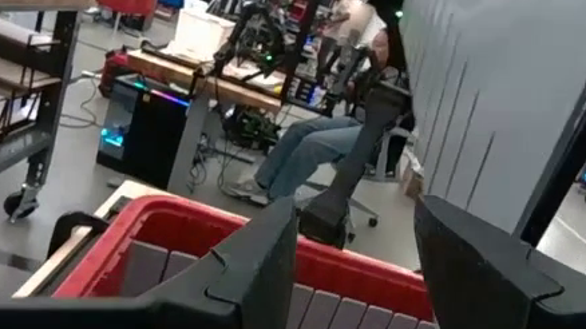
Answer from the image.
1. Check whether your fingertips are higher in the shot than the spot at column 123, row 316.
Yes.
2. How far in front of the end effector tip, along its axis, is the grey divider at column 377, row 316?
0.300 metres.
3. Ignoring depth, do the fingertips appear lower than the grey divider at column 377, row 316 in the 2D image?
No.
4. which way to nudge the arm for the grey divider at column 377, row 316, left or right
Right.
